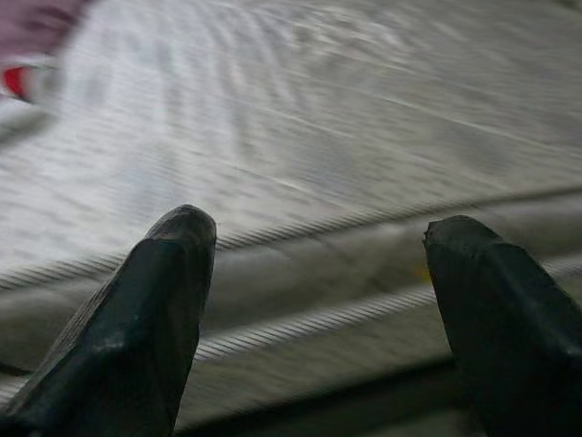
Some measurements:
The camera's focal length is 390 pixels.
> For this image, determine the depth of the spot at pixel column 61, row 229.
The camera is 10.6 in from the spot at pixel column 61, row 229.
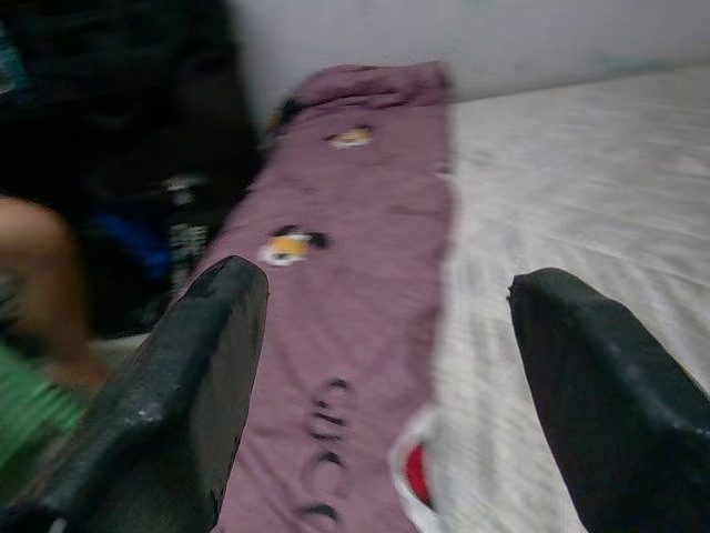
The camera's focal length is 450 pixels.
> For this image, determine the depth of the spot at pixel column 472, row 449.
The camera is 17.1 in from the spot at pixel column 472, row 449.
